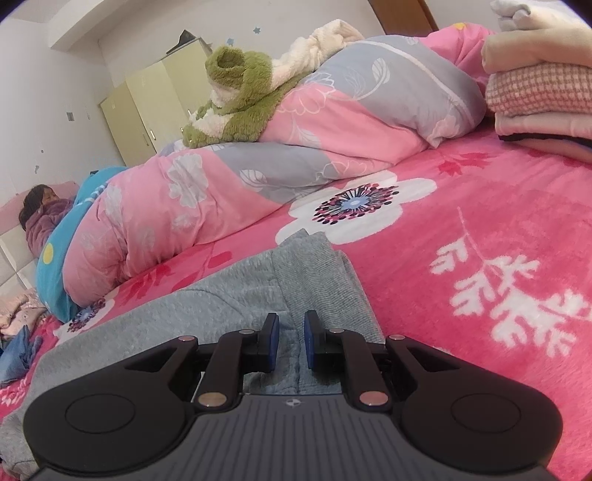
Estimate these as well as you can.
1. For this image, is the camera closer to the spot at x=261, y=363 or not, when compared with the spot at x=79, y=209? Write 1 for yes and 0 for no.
1
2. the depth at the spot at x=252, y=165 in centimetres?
46.1 cm
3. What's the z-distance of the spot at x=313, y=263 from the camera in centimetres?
17.6 cm
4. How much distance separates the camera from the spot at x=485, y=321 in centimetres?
12.6 cm
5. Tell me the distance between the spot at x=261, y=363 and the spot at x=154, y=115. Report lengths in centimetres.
234.8 cm
